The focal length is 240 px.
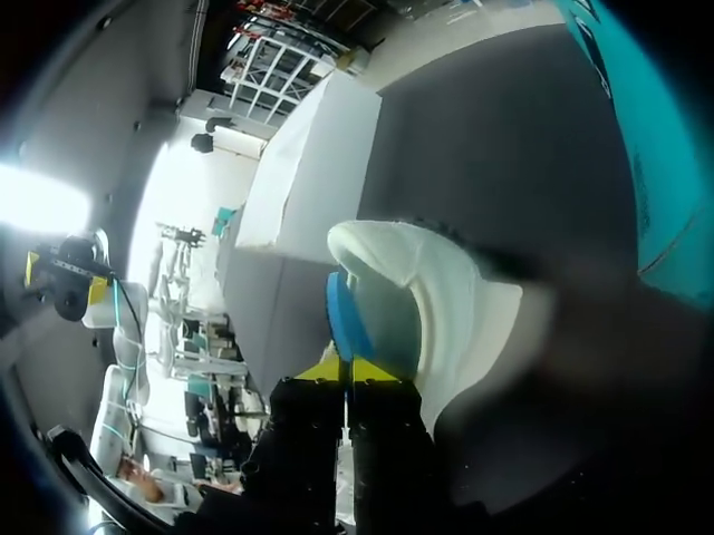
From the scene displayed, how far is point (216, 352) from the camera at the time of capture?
3217 millimetres

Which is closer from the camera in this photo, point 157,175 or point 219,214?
point 219,214

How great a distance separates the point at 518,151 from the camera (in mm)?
136

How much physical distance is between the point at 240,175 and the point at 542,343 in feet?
16.246

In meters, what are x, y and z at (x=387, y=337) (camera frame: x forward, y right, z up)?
(0.120, 0.020, -0.035)

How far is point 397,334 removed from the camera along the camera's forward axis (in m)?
0.119

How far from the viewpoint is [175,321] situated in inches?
53.04

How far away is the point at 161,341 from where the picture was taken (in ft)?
4.285

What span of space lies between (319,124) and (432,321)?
27.7 cm

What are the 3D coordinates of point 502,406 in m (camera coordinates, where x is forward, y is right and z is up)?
(0.117, 0.106, -0.094)

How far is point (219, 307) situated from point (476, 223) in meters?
4.457

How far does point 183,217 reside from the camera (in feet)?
11.574

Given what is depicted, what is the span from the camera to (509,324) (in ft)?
0.427

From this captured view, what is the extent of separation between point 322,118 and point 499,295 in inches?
11.28

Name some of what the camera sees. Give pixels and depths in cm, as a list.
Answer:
- blue insole (338, 318): 11.6 cm

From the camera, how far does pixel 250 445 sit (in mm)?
2136

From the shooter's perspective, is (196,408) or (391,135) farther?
(196,408)
